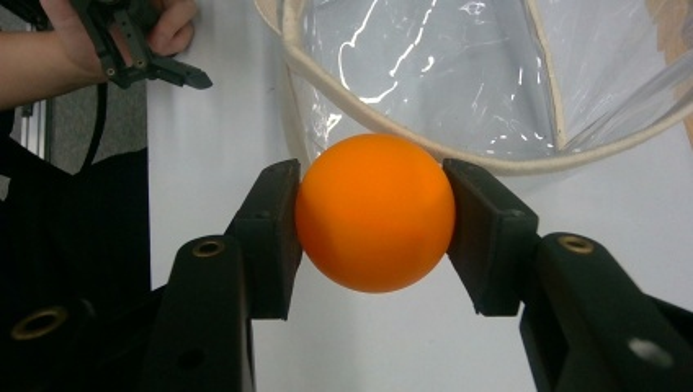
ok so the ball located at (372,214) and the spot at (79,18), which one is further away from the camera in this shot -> The spot at (79,18) sits farther back.
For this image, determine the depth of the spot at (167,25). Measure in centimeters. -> 32.3 cm or so.
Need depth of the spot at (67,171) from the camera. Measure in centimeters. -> Its depth is about 108.7 cm.
